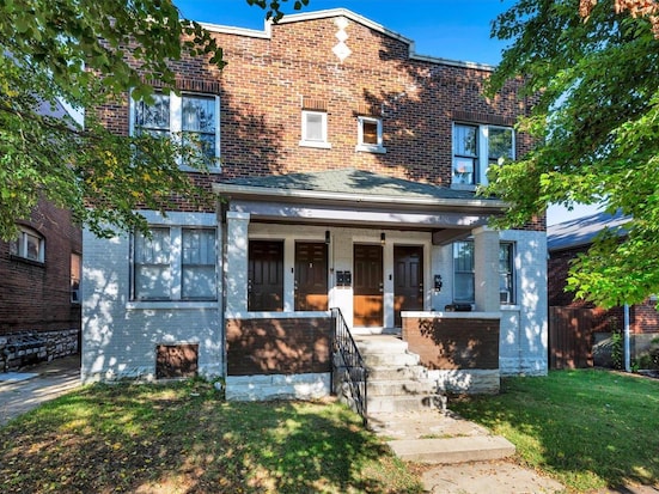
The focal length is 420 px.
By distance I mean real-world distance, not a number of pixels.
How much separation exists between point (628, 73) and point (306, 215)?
4896 millimetres

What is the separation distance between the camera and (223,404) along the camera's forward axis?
681 cm

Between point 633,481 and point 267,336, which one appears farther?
point 267,336

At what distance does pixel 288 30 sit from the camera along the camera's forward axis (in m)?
9.57

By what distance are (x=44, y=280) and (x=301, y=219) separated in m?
9.51

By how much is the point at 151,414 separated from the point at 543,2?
29.6 feet

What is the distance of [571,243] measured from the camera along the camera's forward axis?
1331cm

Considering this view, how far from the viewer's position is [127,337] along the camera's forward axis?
28.1 feet

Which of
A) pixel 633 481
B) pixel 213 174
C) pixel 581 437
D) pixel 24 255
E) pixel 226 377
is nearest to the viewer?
pixel 633 481

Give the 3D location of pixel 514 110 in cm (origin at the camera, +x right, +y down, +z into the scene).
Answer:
(473, -348, 1047)

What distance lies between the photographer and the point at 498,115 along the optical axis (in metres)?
10.4

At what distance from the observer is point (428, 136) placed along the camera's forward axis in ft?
33.2

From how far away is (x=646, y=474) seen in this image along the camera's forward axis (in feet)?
14.7

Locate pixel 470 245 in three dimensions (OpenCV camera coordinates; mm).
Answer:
(3476, -31, 10139)

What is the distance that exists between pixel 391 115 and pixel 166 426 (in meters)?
7.94

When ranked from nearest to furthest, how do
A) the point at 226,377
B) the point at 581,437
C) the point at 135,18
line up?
the point at 135,18 → the point at 581,437 → the point at 226,377

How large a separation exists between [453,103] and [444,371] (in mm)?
6483

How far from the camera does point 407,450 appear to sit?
4.84m

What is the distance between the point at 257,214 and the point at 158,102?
403 cm

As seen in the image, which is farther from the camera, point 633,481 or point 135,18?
point 633,481

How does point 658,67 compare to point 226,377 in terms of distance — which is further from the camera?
point 226,377

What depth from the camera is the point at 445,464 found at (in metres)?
4.74

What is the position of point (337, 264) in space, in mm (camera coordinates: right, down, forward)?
(194, 402, 9366)
